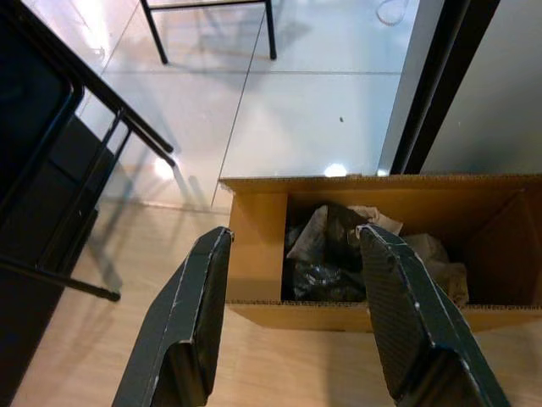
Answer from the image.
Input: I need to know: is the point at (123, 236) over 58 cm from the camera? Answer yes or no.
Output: Yes
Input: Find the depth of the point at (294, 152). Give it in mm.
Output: Somewhere near 915 mm.
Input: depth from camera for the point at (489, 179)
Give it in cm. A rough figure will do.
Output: 43 cm, roughly.
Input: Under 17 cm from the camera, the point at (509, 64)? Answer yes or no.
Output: No
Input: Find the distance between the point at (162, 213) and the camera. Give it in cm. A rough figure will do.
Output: Around 90 cm.
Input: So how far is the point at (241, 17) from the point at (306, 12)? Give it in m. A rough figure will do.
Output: Straight line: 0.22 m.
